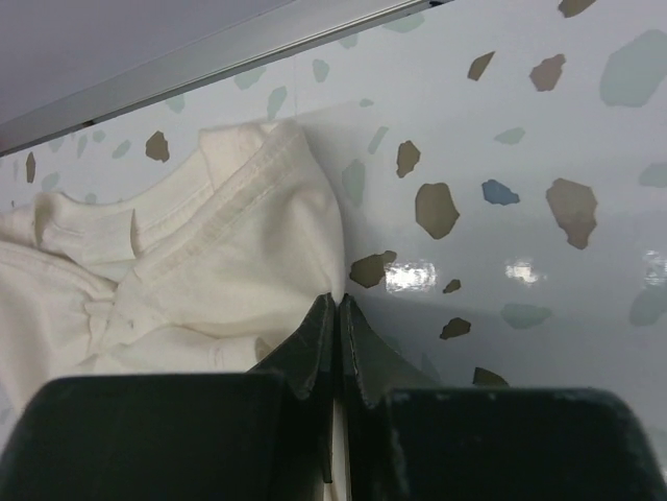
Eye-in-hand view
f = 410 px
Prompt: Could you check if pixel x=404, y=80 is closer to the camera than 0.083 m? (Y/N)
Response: N.

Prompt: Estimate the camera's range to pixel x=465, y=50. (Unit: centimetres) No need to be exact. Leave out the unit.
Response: 13

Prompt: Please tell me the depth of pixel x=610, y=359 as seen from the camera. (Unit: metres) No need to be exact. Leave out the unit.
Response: 0.11

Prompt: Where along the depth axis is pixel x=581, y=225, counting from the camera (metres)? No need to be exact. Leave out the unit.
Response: 0.12

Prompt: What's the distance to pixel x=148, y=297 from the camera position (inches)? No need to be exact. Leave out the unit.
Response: 7

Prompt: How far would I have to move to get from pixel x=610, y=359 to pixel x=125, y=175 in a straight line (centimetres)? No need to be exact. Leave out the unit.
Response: 23

